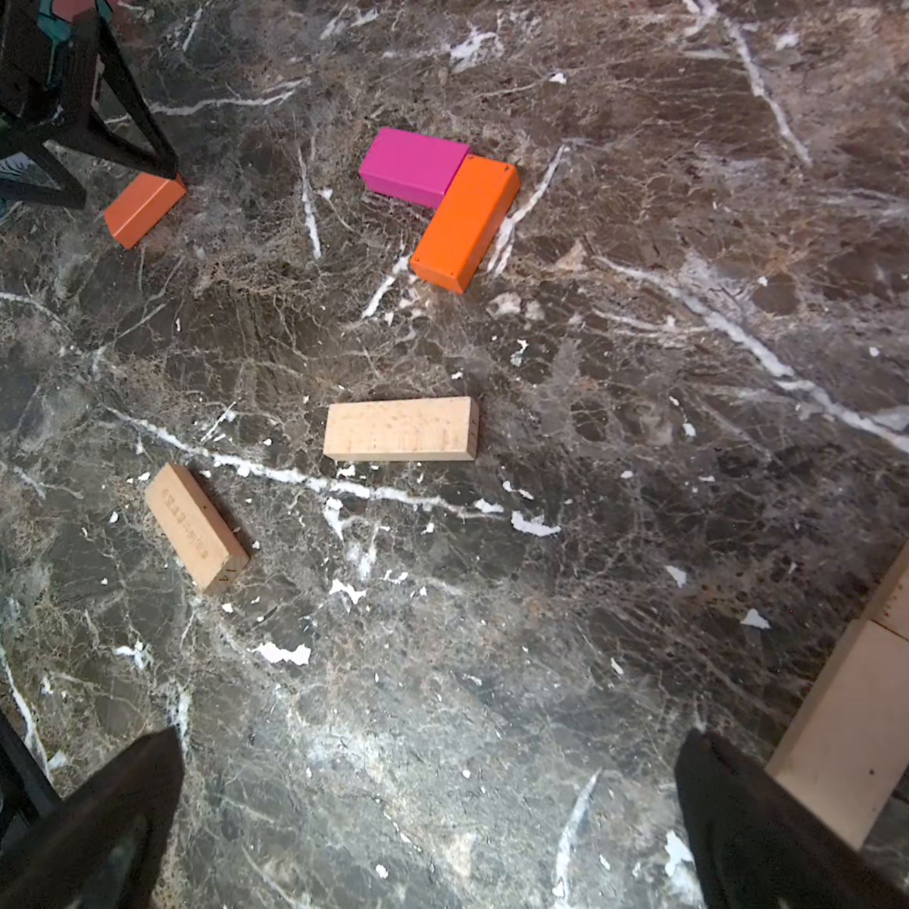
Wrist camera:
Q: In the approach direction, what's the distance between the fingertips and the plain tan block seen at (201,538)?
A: roughly 16.2 centimeters
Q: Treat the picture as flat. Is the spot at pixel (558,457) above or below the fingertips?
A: above
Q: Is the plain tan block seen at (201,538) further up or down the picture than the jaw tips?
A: up
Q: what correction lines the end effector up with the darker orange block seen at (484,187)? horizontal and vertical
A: right by 2.8 centimeters, up by 9.1 centimeters
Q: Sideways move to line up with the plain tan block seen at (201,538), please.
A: left by 11.9 centimeters
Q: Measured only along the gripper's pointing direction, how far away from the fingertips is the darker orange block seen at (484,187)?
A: roughly 22.2 centimeters
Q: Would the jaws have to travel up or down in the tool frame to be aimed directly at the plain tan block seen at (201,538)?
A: down
